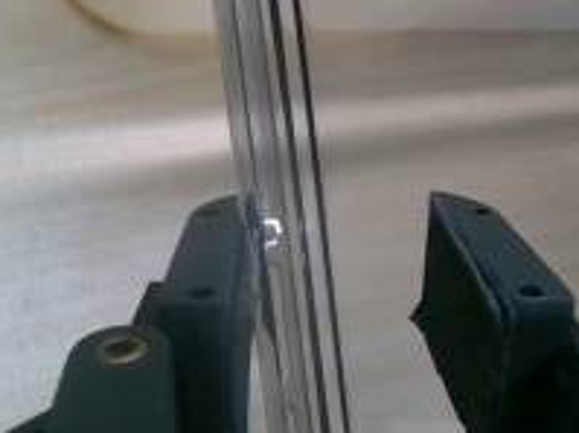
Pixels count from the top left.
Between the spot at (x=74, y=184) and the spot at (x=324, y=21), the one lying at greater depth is the spot at (x=324, y=21).
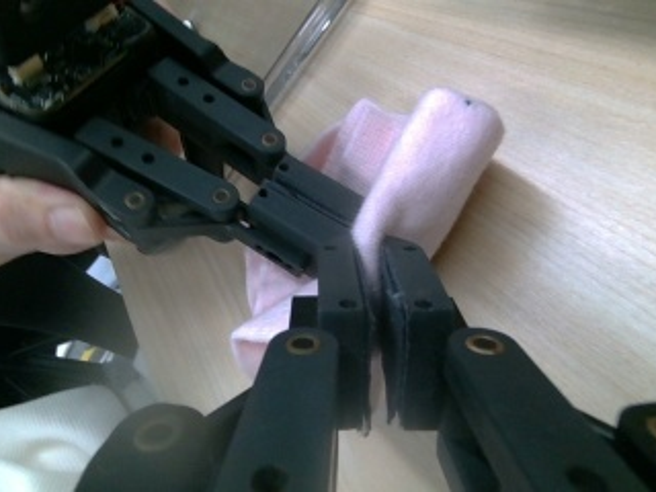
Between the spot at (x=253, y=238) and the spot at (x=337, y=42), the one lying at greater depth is the spot at (x=337, y=42).
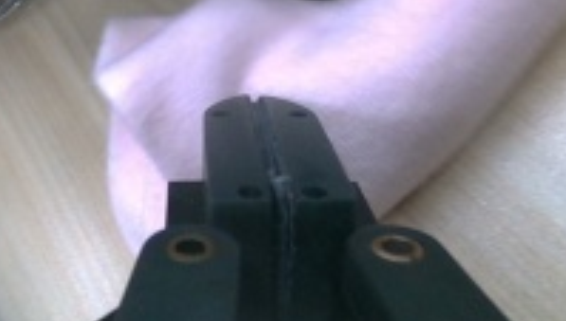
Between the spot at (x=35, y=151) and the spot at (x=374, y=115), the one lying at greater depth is the spot at (x=35, y=151).
